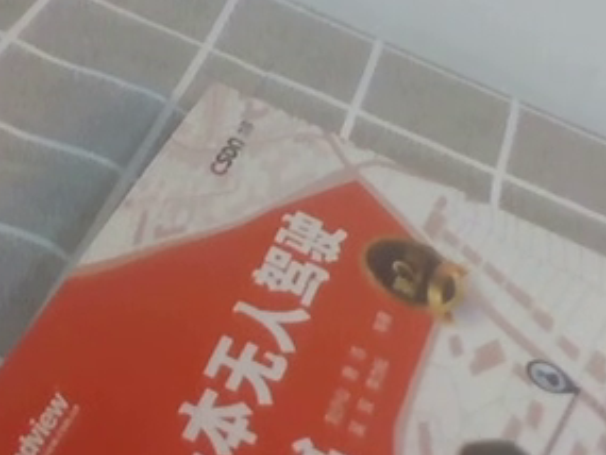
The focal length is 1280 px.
Operator: I'm trying to tell which is farther from the camera, the surface at 419,326 or the surface at 177,447.
Robot: surface at 419,326
Operator: I'd like to know the distance between the surface at 392,447 and the surface at 177,447. Give it in cm. Digits only.
Robot: 4.7
Operator: Tell me the distance between the surface at 456,86 and the surface at 332,354. Give it in cm. Digits only.
Robot: 18.0
Operator: From this vantage point, how far off is the surface at 192,203? Give it in cm. Digits only.
Robot: 29.9
Operator: Give me the depth of the surface at 324,73. Give it in cm. Digits only.
Robot: 40.9
